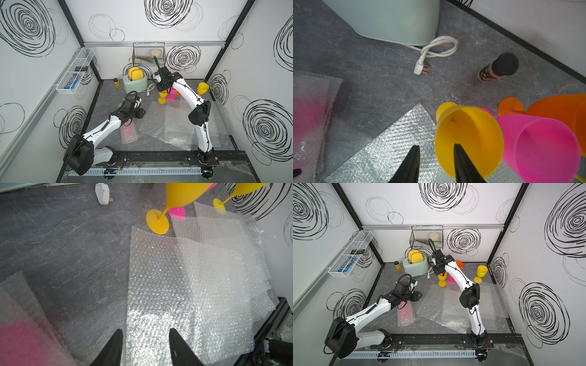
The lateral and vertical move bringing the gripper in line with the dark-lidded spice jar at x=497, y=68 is 11.4 cm to the right and 3.8 cm up.
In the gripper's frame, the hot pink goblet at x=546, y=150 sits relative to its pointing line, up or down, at 5.7 cm down.
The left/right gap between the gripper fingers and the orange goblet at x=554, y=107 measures 19.1 cm to the right.
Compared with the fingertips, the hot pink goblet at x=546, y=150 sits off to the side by 16.6 cm to the right.
